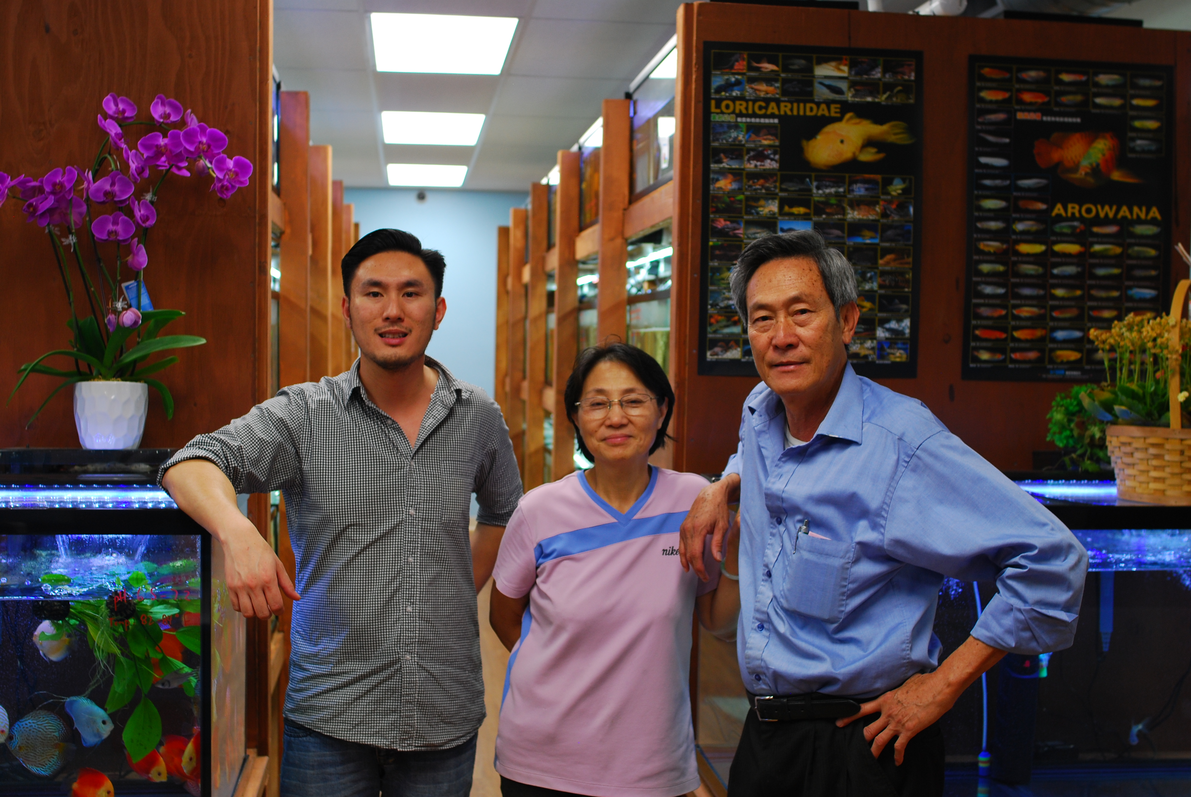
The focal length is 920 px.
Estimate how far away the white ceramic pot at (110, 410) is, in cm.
232.0
